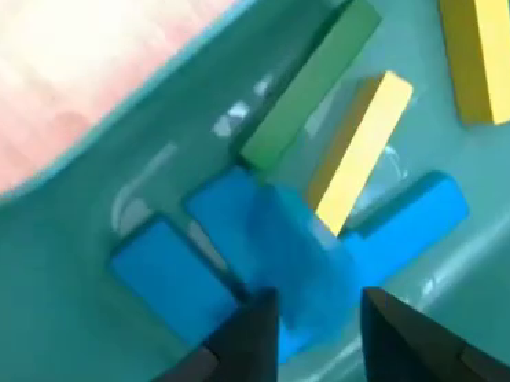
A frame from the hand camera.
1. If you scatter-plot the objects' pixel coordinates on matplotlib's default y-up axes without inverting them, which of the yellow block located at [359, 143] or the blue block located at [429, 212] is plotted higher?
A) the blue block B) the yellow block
A)
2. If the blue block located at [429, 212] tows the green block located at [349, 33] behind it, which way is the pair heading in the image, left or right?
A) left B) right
B)
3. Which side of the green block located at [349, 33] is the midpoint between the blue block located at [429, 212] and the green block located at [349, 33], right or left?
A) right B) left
A)
